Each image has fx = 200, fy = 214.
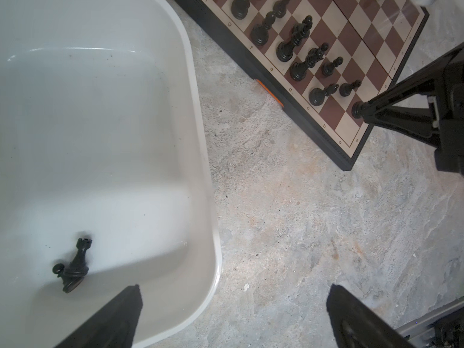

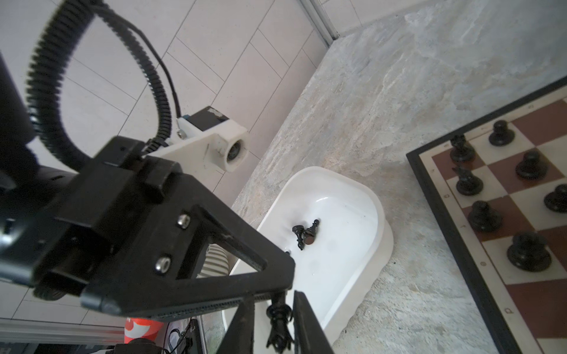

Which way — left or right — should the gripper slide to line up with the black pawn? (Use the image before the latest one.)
Right.
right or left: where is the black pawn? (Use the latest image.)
Right.
